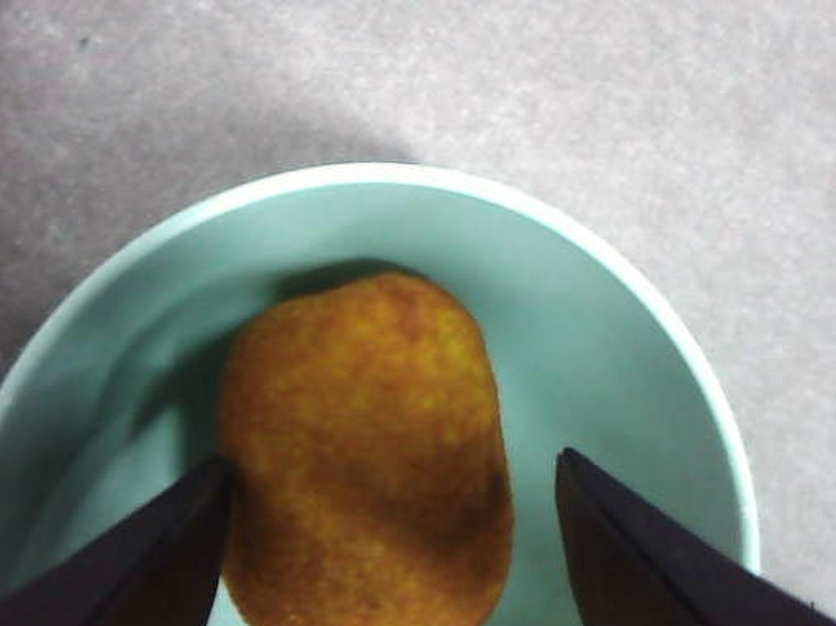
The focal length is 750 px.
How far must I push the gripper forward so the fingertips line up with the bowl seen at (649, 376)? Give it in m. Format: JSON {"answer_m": 0.014}
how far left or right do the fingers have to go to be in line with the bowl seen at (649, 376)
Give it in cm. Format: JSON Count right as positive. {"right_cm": 4.3}
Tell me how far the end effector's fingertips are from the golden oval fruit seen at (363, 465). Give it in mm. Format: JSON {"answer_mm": 9}
